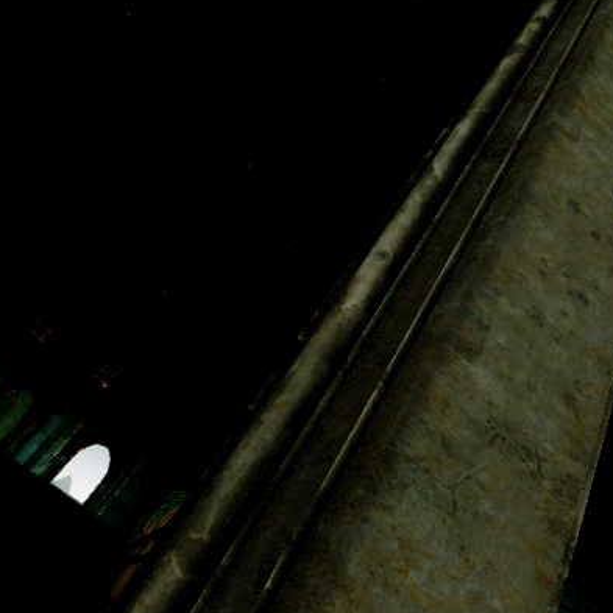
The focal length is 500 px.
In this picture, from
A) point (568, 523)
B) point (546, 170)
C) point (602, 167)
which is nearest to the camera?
point (568, 523)

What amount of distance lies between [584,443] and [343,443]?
1.94ft

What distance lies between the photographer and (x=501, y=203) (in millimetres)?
1519

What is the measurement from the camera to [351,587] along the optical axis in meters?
0.83

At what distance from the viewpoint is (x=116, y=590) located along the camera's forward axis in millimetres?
4862

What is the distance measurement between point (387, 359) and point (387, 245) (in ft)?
1.29

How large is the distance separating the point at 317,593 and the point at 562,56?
2.18 metres

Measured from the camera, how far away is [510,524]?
101 centimetres

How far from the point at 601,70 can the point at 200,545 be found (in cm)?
213

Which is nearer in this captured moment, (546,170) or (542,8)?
(546,170)

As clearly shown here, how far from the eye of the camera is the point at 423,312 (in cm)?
127

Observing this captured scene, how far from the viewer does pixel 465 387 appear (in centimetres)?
113

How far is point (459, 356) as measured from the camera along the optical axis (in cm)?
116

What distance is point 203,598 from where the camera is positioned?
2.84ft

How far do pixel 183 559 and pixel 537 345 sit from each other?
3.21 feet

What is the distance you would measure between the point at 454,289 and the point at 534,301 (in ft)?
0.72

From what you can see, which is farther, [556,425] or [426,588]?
[556,425]

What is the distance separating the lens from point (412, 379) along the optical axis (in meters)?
1.11

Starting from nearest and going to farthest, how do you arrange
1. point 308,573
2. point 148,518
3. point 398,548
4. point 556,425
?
point 308,573, point 398,548, point 556,425, point 148,518

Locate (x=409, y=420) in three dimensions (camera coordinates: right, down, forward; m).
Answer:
(0.22, 0.24, 1.04)

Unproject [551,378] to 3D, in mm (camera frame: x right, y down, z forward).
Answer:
(600, 183, 1242)

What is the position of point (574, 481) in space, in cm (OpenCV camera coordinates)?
(61, 41, 113)
